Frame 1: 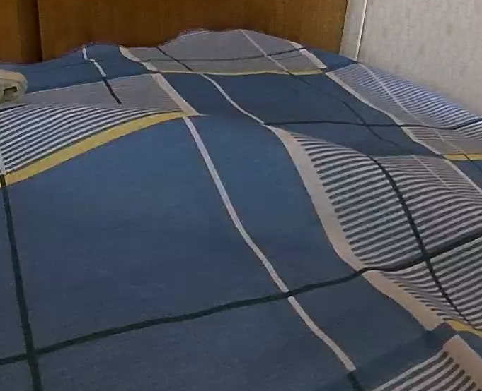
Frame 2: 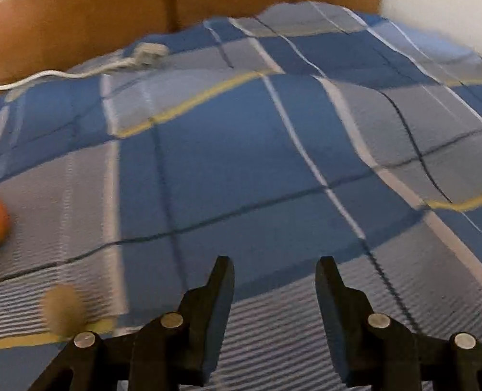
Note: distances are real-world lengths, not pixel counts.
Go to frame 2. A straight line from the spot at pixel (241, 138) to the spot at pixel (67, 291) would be 6 inches long.
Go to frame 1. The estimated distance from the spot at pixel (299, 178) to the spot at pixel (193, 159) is 2 inches.
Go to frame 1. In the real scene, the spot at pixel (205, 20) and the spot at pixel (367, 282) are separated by 15 inches, point to point.
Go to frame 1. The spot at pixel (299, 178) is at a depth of 8 inches.
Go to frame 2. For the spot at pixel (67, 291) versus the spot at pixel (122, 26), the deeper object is the spot at pixel (122, 26).
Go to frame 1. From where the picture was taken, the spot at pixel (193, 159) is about 8 inches away.
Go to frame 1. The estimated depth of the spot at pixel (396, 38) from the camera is 19 inches.
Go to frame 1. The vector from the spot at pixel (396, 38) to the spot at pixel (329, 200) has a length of 15 inches.
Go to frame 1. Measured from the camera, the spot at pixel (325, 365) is 5 inches away.
